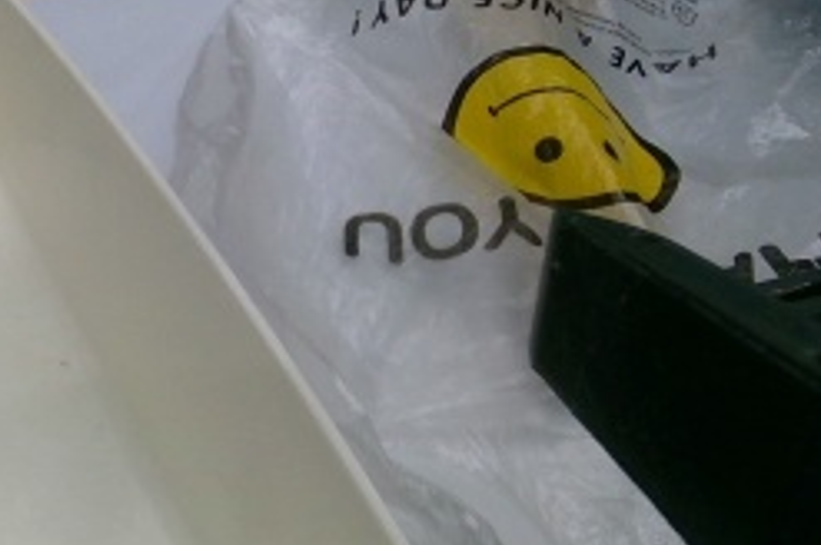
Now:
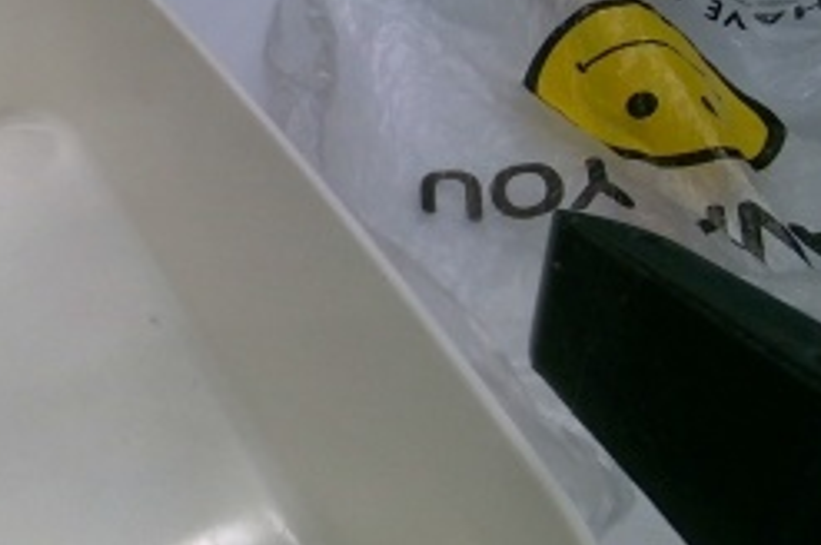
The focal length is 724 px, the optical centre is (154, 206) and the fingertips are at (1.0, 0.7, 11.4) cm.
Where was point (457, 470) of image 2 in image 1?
[329, 528]
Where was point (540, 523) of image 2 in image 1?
out of view
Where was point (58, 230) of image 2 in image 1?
out of view
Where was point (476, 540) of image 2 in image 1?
out of view
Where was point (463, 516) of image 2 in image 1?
out of view
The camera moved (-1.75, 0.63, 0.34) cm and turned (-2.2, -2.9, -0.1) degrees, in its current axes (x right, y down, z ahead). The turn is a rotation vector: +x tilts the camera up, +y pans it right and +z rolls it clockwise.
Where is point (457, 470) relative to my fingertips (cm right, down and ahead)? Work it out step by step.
Match in image 1: (329, 528)
Lens distortion: small
Corrected for the turn = (329, 528) rotated by (2.2, 2.9, 0.1) degrees = (365, 500)
Disparity in x = 365 - 457 = -92 px
Pixels from centre = 365 - 154 = 211 px
Depth = (focal length * move right - pixels from centre * move ahead) / disparity = (724 * (-1.75) - 211 * 0.34) / (-92) = (-1267 - 71.74) / (-92) = -1338.74 / (-92) = 14.6 cm
Right of the camera = (x - centre x) * depth / focal length = (457 - 154) * 14.6 / 724 = 6.1 cm
Down from the camera = (y - centre y) * depth / focal length = (470 - 206) * 14.6 / 724 = 5.3 cm
From the fingertips = (right, down, depth) - fingertips = (6.1, 5.3, 14.6) - (1.0, 0.7, 11.4) = (5.1, 4.6, 3.2) cm
Between the fingers? no
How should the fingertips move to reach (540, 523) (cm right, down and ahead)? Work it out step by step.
Match in image 1: out of view, so can't triangulate
Depth by eye ~ 12.7 cm
Right of the camera = (x - centre x) * depth / focal length = (540 - 154) * 12.7 / 724 = 6.8 cm
Down from the camera = (y - centre y) * depth / focal length = (523 - 206) * 12.7 / 724 = 5.6 cm
From the fingertips = (right, down, depth) - fingertips = (6.8, 5.6, 12.7) - (1.0, 0.7, 11.4) = (5.8, 4.9, 1.3) cm
Between the fingers? no
